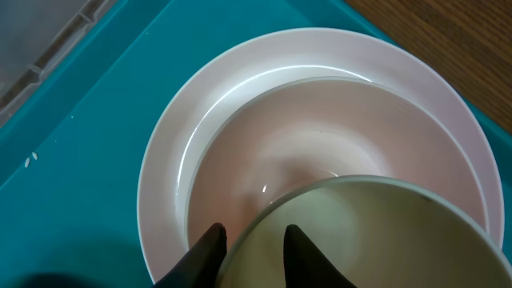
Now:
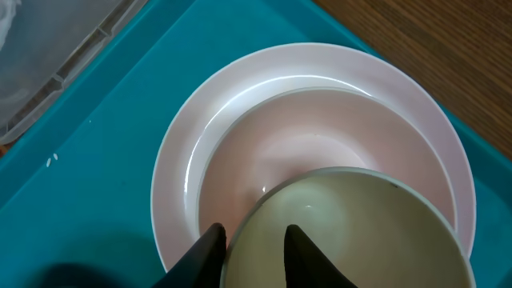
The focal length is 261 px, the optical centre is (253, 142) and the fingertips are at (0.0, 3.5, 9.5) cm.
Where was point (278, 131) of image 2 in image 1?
[280, 127]
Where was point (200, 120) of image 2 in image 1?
[193, 114]
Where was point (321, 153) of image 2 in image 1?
[327, 152]
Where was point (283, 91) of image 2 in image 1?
[285, 83]
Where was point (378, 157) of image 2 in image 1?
[392, 157]
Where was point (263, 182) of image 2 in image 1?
[263, 184]
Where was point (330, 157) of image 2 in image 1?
[338, 156]
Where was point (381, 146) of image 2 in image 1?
[396, 145]
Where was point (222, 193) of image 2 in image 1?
[217, 196]
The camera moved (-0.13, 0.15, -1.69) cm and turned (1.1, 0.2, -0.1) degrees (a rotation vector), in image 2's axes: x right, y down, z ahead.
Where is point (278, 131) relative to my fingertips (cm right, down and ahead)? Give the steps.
Match in image 1: (280, 127)
Lens distortion: small
Without the rotation = (280, 127) rotated by (-1.1, -0.2, 0.1) degrees = (279, 132)
Disparity in x = 279 - 278 = 1 px, too small to triangulate
Estimated depth ~ 16.4 cm
Right of the camera = (x - centre x) * depth / focal length = (278 - 253) * 16.4 / 261 = 1.6 cm
Down from the camera = (y - centre y) * depth / focal length = (131 - 142) * 16.4 / 261 = -0.7 cm
From the fingertips = (right, down, depth) - fingertips = (1.6, -0.7, 16.4) - (0.0, 3.5, 9.5) = (1.6, -4.2, 6.9) cm
Between the fingers? no
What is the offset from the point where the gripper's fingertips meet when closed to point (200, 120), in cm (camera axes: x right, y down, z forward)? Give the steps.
Match in image 1: (193, 114)
Lens distortion: small
Without the rotation = (193, 114) rotated by (-1.1, -0.2, 0.1) degrees = (192, 119)
Disparity in x = 192 - 200 = -8 px, too small to triangulate
Estimated depth ~ 16.3 cm
Right of the camera = (x - centre x) * depth / focal length = (200 - 253) * 16.3 / 261 = -3.3 cm
Down from the camera = (y - centre y) * depth / focal length = (120 - 142) * 16.3 / 261 = -1.4 cm
From the fingertips = (right, down, depth) - fingertips = (-3.3, -1.4, 16.3) - (0.0, 3.5, 9.5) = (-3.3, -4.9, 6.8) cm
Between the fingers? no
